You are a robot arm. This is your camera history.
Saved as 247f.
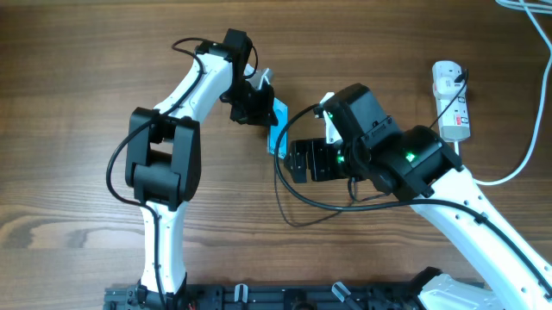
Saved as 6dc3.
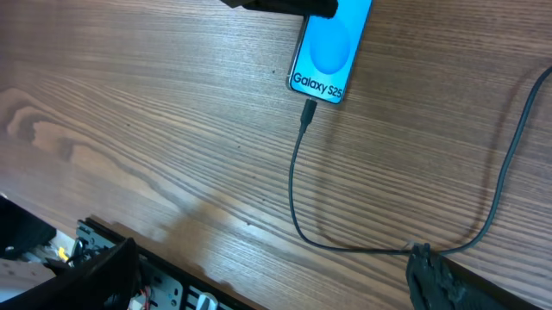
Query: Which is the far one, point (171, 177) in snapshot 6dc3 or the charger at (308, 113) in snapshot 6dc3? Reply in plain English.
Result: It's point (171, 177) in snapshot 6dc3.
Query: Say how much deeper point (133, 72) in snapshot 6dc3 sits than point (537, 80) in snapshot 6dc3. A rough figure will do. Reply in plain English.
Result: Point (133, 72) in snapshot 6dc3 is farther by 19 cm.
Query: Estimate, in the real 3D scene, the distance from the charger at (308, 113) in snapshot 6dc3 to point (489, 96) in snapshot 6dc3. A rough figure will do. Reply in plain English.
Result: Just about 17 cm.
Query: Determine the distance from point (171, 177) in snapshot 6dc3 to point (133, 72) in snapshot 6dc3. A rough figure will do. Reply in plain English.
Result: I get 17 cm.
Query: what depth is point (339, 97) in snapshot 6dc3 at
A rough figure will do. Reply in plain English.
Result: 29 cm.
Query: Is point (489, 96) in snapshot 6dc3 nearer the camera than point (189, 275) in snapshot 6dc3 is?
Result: yes
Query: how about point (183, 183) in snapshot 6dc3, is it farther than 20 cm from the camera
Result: yes
